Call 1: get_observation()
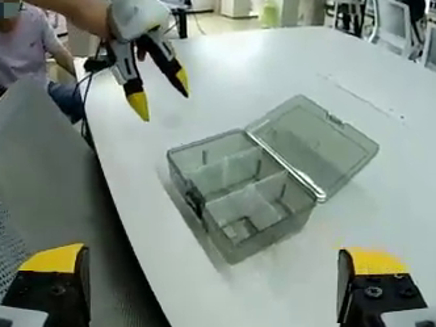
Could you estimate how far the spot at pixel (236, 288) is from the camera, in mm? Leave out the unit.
264
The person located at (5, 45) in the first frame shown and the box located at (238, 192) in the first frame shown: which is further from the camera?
person
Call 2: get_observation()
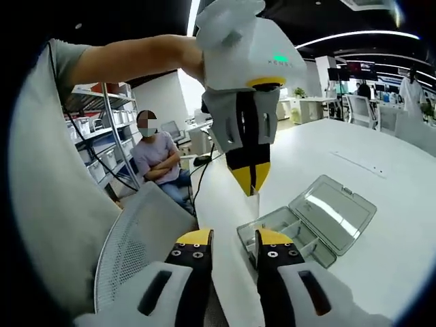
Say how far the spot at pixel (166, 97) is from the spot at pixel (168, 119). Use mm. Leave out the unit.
653
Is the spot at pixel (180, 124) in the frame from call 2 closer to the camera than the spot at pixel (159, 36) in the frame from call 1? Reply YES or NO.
NO
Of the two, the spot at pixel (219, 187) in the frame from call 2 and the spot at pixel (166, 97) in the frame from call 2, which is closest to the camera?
spot at pixel (219, 187) in the frame from call 2
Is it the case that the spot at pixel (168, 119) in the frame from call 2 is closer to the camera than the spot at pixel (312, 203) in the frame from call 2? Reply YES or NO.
NO
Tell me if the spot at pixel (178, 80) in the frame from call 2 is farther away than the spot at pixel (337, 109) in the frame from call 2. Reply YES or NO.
YES
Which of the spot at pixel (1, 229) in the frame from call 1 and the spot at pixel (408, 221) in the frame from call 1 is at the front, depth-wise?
spot at pixel (1, 229) in the frame from call 1
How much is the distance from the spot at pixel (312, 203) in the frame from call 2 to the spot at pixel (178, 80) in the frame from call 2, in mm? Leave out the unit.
4324
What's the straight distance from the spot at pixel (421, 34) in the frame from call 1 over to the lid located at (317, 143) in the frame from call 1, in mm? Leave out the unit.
2062
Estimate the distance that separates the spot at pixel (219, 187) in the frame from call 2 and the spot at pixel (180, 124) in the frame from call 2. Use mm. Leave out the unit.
3728
